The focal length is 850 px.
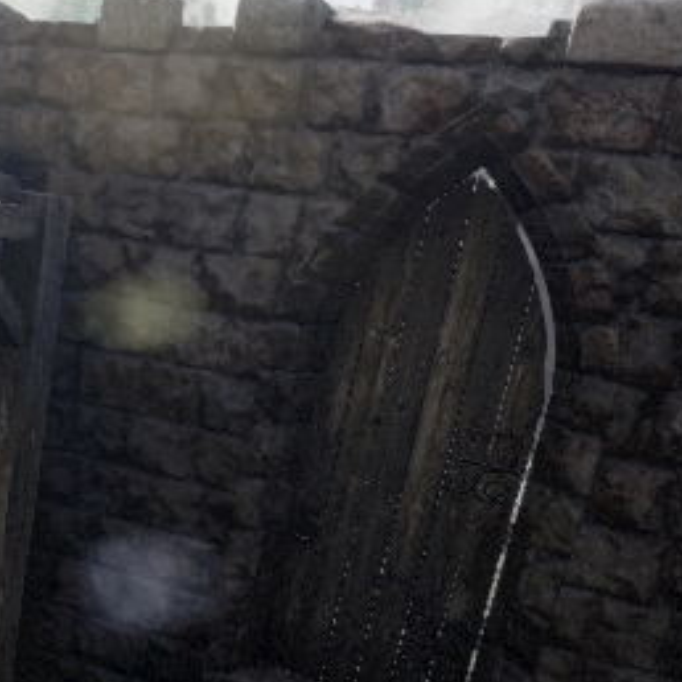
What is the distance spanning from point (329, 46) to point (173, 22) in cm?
106

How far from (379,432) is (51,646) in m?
3.12

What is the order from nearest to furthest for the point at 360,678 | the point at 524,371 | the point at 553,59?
the point at 553,59 < the point at 524,371 < the point at 360,678

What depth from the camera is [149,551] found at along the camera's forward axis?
611 cm

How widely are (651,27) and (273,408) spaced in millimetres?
2993

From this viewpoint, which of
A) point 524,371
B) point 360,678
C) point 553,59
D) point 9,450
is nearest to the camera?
point 9,450

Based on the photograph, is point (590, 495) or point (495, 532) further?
point (495, 532)

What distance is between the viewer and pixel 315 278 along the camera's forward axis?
18.7 feet

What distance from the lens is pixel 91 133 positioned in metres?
5.92

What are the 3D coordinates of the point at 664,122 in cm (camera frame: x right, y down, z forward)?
(165, -114, 521)

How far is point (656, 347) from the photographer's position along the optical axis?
17.4 ft

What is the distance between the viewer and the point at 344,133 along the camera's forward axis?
18.2 ft

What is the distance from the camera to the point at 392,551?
6040 mm

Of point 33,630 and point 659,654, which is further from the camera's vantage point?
point 33,630

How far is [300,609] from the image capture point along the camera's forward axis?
6.24 m

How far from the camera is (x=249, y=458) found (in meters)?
5.86

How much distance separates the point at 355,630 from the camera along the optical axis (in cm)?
614

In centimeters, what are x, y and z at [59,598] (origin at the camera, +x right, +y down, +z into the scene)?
(-221, 204, 624)

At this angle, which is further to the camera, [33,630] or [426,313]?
[33,630]

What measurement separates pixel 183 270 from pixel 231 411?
3.38ft

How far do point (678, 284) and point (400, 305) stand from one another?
1570mm

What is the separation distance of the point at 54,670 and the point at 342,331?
353cm

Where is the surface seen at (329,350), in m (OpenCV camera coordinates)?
(-0.12, 0.08, 6.03)
